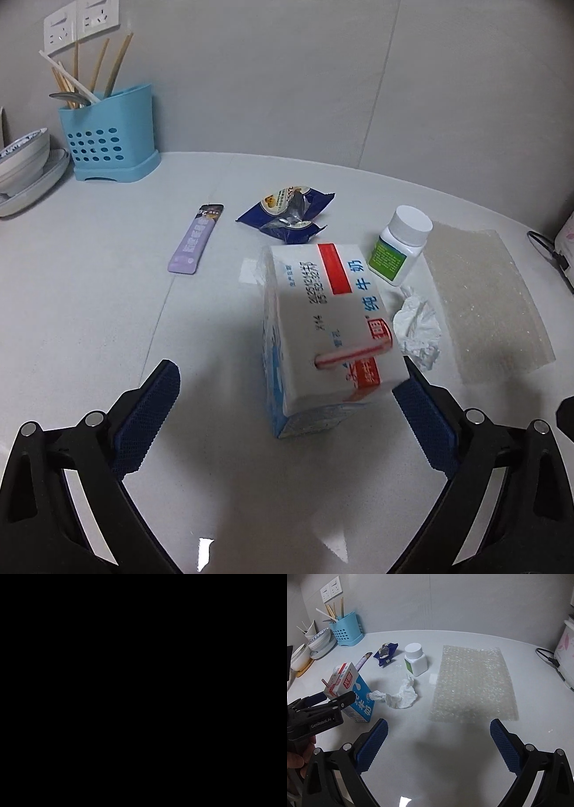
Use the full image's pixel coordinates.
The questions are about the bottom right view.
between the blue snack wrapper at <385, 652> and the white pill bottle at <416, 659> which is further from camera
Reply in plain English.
My answer is the blue snack wrapper.

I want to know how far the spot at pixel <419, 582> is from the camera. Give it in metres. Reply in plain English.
Roughly 0.292 m.

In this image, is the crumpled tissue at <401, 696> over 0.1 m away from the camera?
yes

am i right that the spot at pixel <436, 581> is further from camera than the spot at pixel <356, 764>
yes

